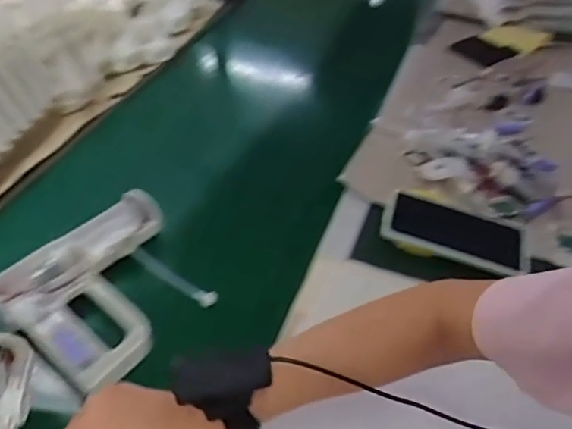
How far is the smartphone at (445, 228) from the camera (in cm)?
68.8
